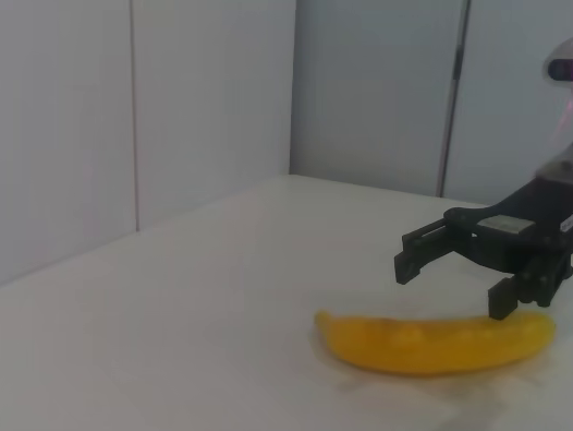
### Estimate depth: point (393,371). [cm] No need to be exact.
Approx. 47 cm.

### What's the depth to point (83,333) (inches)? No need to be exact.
Approx. 20 in.

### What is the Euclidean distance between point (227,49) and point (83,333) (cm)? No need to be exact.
Approx. 47 cm.

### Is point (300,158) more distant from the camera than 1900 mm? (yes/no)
No.

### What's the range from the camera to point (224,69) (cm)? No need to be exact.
Approx. 86 cm.

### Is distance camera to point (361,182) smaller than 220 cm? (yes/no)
Yes.

